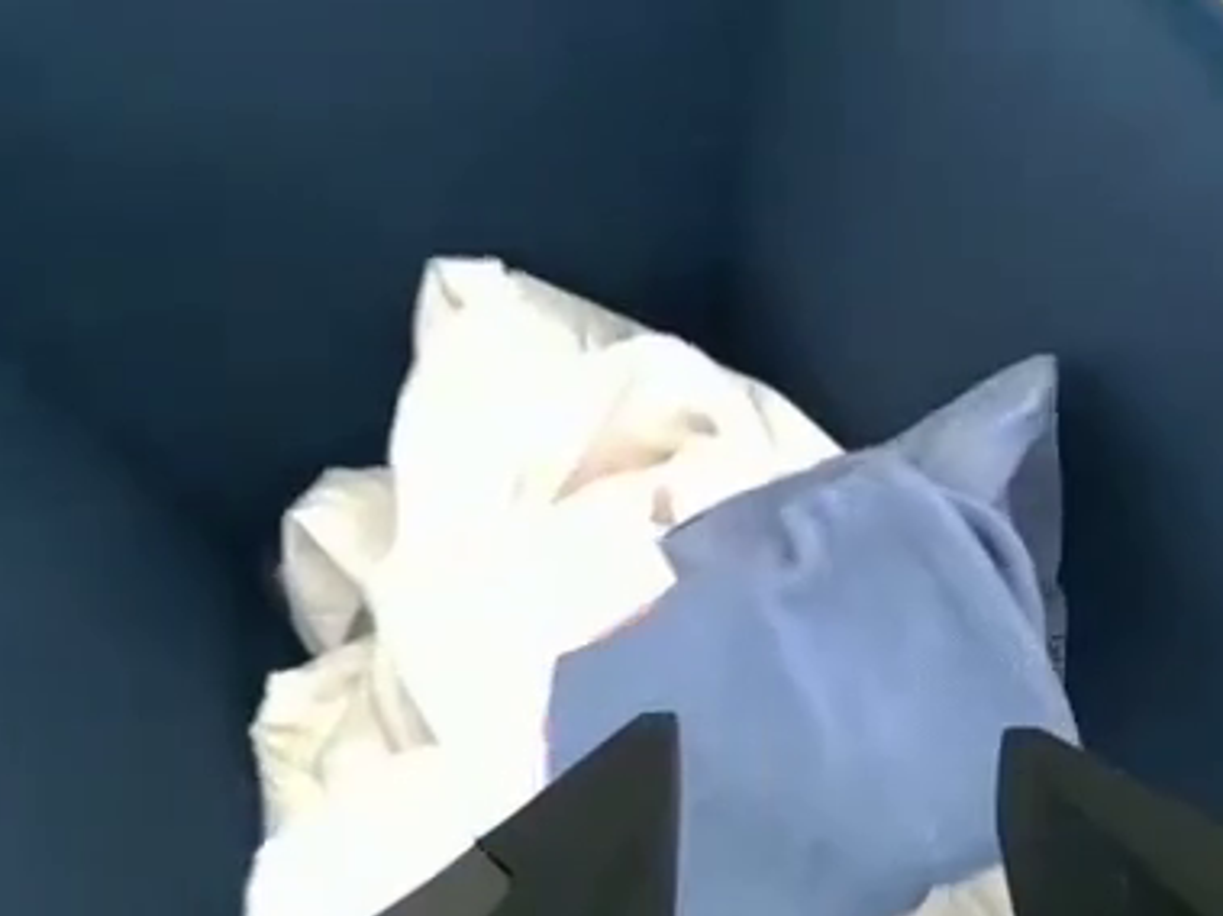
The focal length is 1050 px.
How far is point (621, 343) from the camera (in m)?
0.329
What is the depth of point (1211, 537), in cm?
22.4
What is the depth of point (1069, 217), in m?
0.225
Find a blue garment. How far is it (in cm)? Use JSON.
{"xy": [840, 659], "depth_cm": 19.4}
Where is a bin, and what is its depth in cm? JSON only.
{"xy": [85, 214], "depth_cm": 25.1}
